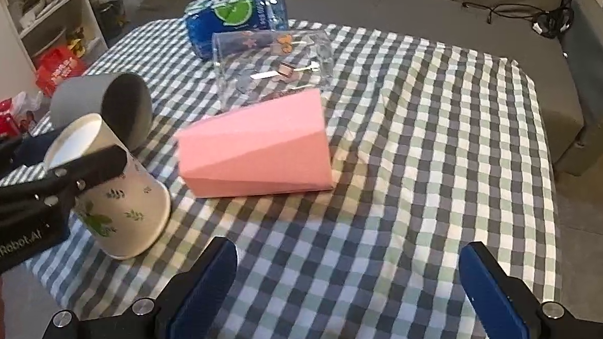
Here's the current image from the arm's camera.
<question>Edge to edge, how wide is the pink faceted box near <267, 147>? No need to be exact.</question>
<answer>0.05 meters</answer>
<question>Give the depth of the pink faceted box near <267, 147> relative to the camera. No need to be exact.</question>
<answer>0.17 meters</answer>
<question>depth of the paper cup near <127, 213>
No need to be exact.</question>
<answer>0.16 meters</answer>
